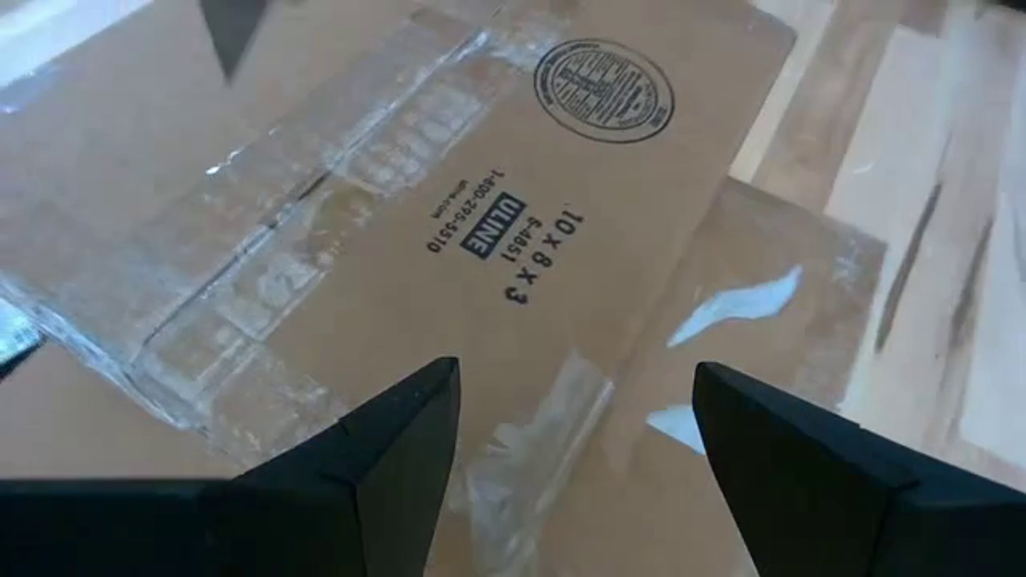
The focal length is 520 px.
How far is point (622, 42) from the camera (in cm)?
20.8
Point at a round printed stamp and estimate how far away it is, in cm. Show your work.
Pixel: (603, 90)
Opposite edges: (539, 65), (670, 118)
Span in pixels = √((670 - 539)² + (118 - 65)²) = 141 px
Actual span ≈ 5.4 cm
Depth = focal length · actual span / span in pixels = 520 · 5.4 / 141 = 19.9 cm
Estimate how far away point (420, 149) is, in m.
0.178
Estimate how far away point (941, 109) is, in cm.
33.4
